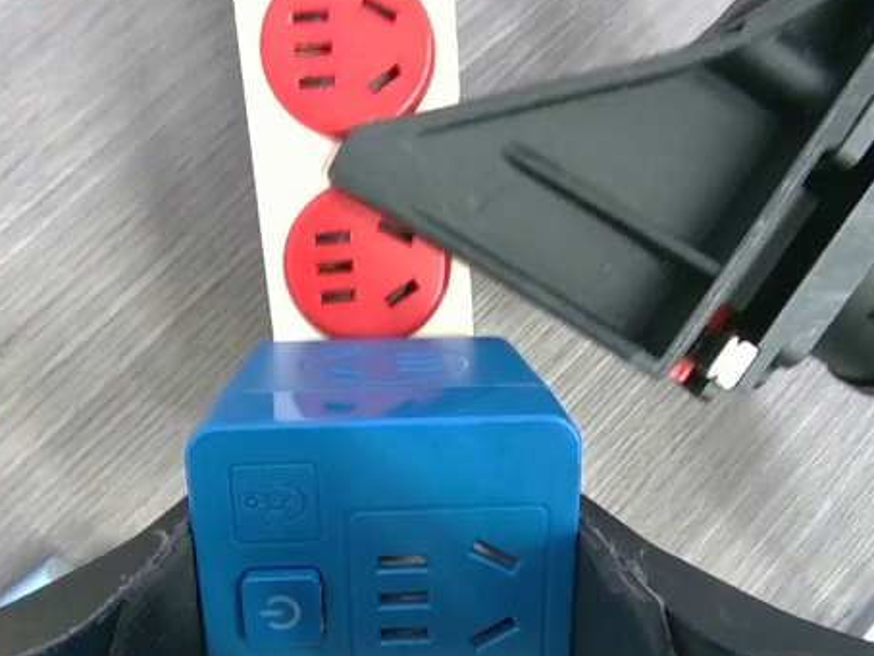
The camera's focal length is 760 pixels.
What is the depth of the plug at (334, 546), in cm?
11.4
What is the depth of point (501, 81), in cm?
26.6
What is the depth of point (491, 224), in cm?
15.6
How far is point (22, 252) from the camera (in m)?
0.224
